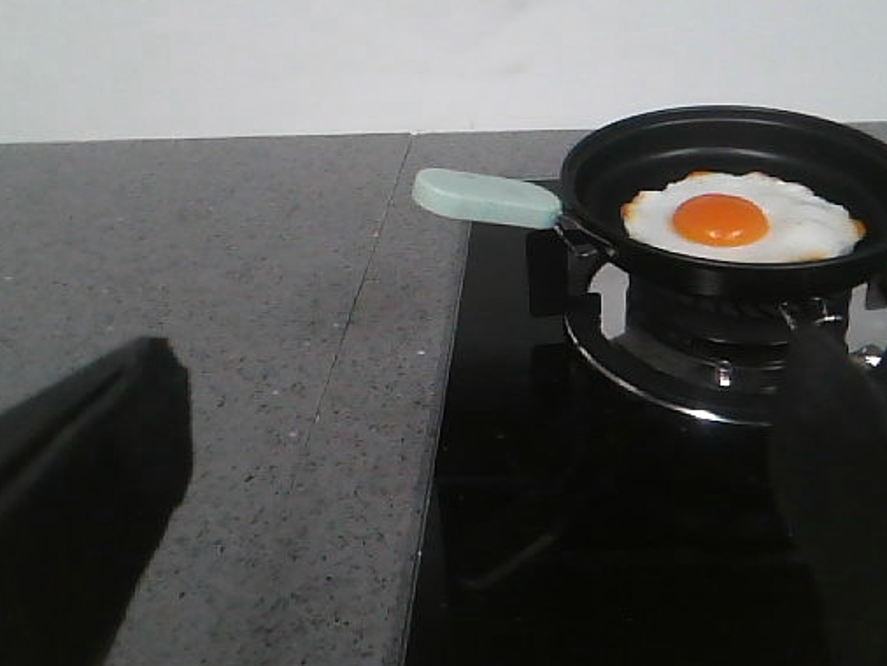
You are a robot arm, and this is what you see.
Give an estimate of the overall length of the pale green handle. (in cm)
6.4
